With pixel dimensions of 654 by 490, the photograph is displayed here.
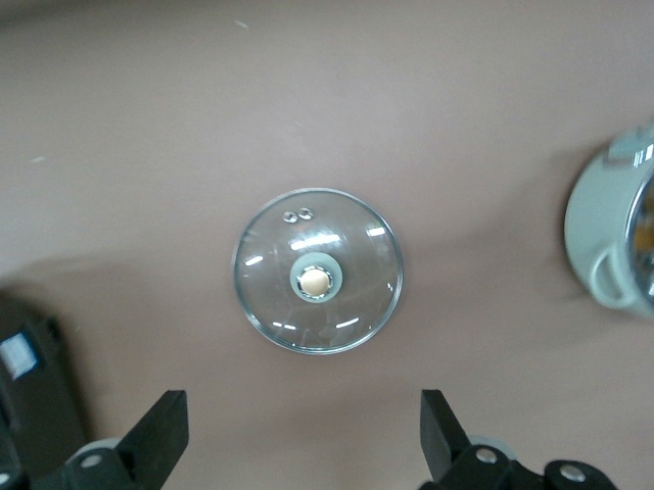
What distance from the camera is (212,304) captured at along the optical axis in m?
0.569

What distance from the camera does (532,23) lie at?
0.506 meters

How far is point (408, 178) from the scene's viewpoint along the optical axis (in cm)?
53.9

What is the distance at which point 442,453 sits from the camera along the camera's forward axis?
12.1 cm

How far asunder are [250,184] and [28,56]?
332mm

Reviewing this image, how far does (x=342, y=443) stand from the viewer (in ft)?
1.979

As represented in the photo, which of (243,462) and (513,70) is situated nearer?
(513,70)

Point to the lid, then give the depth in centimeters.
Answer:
(358, 265), 55.9 centimeters

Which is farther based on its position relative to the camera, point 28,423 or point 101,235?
point 101,235

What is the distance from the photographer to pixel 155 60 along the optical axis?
51.6 cm

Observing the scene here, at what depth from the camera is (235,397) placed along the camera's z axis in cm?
59.2

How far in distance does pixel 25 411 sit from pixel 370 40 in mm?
624

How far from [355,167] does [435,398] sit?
16.93 inches

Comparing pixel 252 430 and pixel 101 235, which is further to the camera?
pixel 252 430

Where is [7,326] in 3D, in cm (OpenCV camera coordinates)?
(-40.4, 9.6, 49.2)

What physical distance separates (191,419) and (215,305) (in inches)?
7.27

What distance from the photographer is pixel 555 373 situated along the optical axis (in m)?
0.583

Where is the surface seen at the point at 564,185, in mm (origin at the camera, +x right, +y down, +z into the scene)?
(322, -88, 539)
